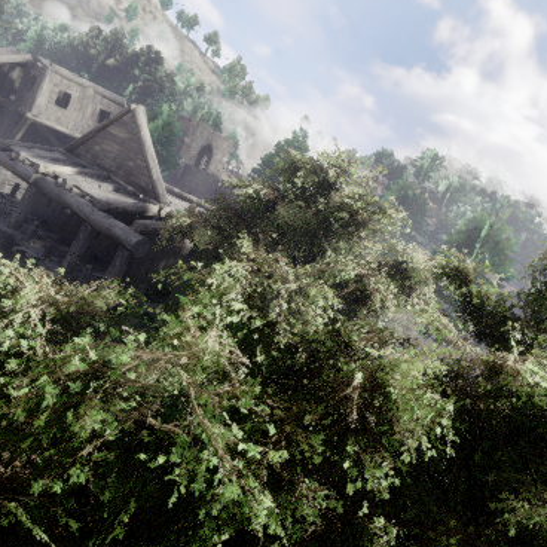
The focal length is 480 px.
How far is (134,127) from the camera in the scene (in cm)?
2025

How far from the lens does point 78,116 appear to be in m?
29.6

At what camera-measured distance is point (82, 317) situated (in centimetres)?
651

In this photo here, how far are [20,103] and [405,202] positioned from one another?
30.7 m

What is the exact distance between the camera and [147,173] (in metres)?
19.0

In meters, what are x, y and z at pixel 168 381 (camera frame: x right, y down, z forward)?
(-0.79, 0.84, 3.91)

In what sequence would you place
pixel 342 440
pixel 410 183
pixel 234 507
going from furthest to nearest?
pixel 410 183 > pixel 342 440 > pixel 234 507

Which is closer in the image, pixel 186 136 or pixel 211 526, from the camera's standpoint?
pixel 211 526

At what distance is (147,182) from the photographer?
18.9 m

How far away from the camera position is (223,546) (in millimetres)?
4629

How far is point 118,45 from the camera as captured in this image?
264 ft

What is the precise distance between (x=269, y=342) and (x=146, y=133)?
16232 millimetres

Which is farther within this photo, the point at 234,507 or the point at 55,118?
the point at 55,118

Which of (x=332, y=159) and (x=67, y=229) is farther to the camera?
(x=67, y=229)

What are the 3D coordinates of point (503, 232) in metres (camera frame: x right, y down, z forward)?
(13.55, -2.40, 26.26)

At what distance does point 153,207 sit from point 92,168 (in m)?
4.99

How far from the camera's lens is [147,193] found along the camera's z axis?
18.8 metres

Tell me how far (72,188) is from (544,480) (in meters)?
17.1

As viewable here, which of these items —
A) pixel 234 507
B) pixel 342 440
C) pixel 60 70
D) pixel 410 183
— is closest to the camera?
pixel 234 507

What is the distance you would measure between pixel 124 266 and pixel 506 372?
40.9 feet

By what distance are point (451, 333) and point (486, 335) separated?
5.46ft

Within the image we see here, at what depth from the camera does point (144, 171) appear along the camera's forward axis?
19.2 meters

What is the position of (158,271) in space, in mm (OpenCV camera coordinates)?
(-4098, -96, 18375)
